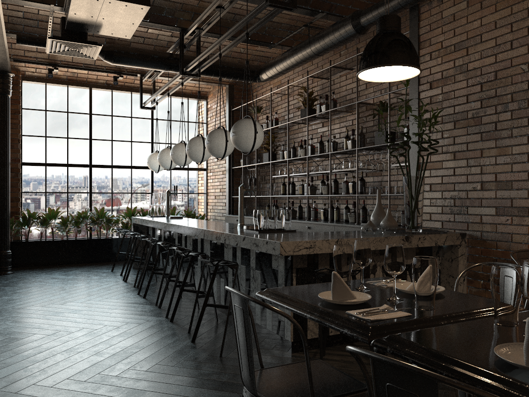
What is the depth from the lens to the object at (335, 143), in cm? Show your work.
Edge pixels: (334, 135), (334, 151)
True span across the view ≈ 22.2 cm
Span in the image = 151 - 135 = 16 px
Focal length ≈ 460 px
Depth = focal length × true span / span in the image = 460 × 22.2 / 16 = 638.2 cm
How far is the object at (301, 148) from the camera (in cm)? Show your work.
Edge pixels: (301, 139), (301, 156)
True span across the view ≈ 26.5 cm
Span in the image = 156 - 139 = 17 px
Depth = focal length × true span / span in the image = 460 × 26.5 / 17 = 717.1 cm
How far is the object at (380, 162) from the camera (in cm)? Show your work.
Edge pixels: (380, 152), (380, 171)
True span across the view ≈ 23.1 cm
Span in the image = 171 - 152 = 19 px
Depth = focal length × true span / span in the image = 460 × 23.1 / 19 = 559.3 cm
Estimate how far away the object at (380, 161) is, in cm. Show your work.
Edge pixels: (380, 151), (380, 171)
True span across the view ≈ 22.9 cm
Span in the image = 171 - 151 = 20 px
Depth = focal length × true span / span in the image = 460 × 22.9 / 20 = 526.7 cm
